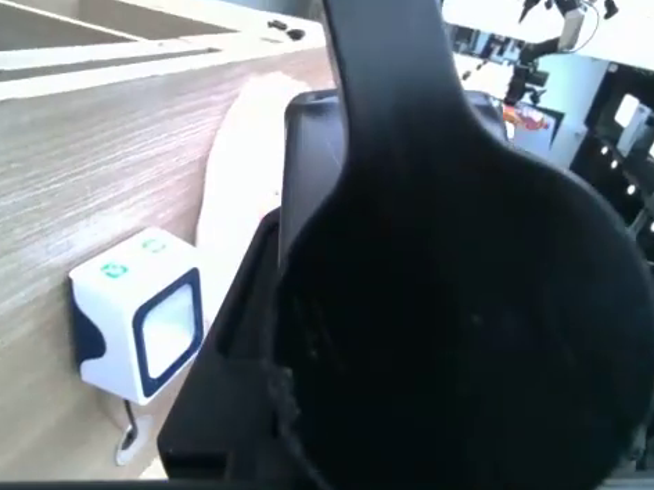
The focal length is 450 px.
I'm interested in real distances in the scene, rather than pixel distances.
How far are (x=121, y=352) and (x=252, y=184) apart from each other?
186mm

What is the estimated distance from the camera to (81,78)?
0.27m

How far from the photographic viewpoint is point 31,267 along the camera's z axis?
10.93 inches

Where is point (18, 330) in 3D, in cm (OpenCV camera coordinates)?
(-19.8, 5.5, 28.7)

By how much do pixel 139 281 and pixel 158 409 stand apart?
0.879 feet

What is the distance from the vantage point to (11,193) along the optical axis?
9.67 inches

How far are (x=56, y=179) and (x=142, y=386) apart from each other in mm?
169

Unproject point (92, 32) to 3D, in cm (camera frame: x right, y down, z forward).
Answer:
(-31.6, -28.7, 60.3)

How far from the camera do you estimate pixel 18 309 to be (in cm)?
28.1

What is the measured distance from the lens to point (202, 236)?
0.45m

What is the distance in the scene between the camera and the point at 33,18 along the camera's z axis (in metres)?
0.63

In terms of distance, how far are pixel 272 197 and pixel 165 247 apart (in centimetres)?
11.5

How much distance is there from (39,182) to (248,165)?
20.0 centimetres

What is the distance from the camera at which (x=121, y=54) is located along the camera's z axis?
403mm

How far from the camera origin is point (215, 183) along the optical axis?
43.9 cm

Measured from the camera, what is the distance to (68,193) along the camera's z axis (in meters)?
0.28

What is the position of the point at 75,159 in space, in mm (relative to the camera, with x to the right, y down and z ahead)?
(-156, -53, 279)
